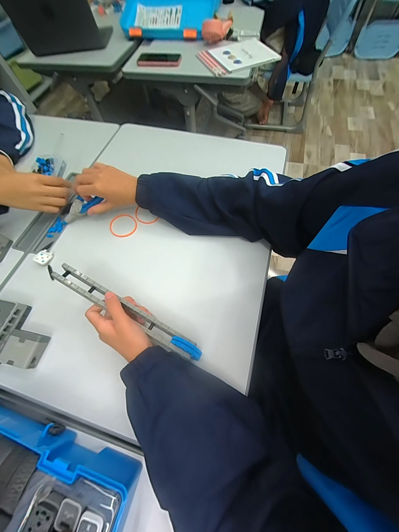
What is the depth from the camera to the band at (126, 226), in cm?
43.8
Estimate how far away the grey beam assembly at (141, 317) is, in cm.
31.4
